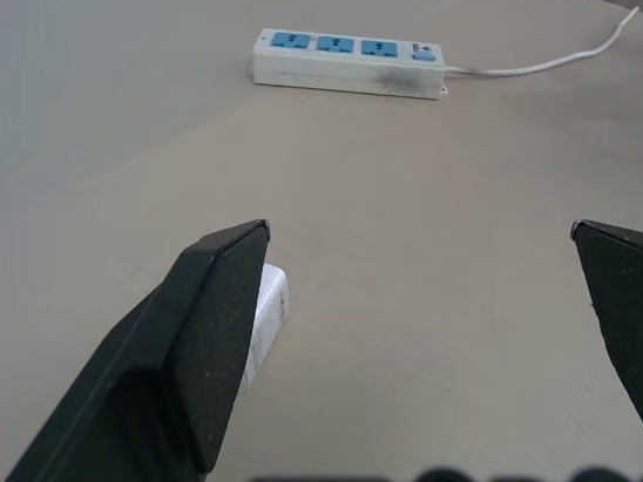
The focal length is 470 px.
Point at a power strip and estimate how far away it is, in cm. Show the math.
Pixel: (349, 61)
Opposite edges: (252, 55), (445, 72)
Apparent size = √((445 - 252)² + (72 - 55)²) = 194 px
True size ≈ 16.8 cm
Depth = focal length · true size / apparent size = 470 · 16.8 / 194 = 40.7 cm
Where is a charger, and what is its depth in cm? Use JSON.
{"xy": [268, 306], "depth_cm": 20.4}
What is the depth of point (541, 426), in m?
0.206
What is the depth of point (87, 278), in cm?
24.1
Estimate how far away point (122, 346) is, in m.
0.060
